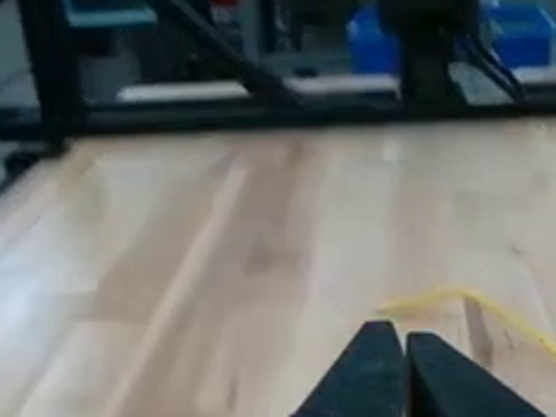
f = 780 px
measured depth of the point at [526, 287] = 17 in
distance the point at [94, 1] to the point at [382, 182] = 85 in
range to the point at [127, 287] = 19 in
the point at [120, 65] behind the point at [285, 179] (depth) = 84 in
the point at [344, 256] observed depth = 20 in
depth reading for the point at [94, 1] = 101 in
